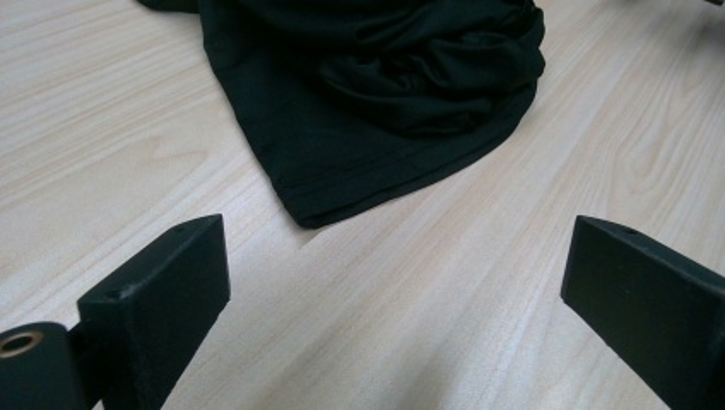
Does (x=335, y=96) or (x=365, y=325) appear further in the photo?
(x=335, y=96)

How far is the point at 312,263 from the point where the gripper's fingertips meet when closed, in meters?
0.053

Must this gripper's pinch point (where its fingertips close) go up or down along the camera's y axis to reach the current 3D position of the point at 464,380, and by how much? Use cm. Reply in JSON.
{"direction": "down", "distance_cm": 5.7}

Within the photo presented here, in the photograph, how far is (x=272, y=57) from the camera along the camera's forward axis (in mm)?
213

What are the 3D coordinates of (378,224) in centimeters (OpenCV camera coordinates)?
(0.7, 0.9, 16.7)

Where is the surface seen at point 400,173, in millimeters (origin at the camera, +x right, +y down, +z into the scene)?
(19, -16, 181)

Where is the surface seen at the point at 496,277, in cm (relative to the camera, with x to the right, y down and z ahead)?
(5.8, 3.1, 15.9)

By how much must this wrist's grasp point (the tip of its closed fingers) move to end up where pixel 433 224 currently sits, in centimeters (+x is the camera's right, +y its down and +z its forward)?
(2.3, 0.1, 5.7)

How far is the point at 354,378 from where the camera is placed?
0.432 ft

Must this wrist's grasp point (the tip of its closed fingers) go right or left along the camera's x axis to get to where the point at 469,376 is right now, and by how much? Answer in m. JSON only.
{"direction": "right", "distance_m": 0.030}

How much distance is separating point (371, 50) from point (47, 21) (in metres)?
0.194

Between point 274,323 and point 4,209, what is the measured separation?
0.122m

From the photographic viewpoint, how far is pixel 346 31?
0.184m

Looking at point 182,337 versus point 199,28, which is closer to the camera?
point 182,337

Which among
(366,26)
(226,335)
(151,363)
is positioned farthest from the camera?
(366,26)

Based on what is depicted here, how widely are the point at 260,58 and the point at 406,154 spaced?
0.102 metres

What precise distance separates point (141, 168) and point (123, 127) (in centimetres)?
2.9

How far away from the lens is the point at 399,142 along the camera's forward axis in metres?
0.191

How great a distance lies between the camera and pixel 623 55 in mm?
267

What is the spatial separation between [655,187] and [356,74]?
0.563ft

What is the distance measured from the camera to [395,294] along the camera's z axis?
0.150 metres

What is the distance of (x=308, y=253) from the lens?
156mm

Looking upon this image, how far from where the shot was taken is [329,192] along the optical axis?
0.169m

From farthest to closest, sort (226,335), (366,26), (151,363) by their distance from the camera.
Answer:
(366,26)
(226,335)
(151,363)

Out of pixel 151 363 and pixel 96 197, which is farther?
pixel 96 197

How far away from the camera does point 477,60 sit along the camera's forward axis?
0.194 meters

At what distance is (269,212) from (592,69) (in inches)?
9.39
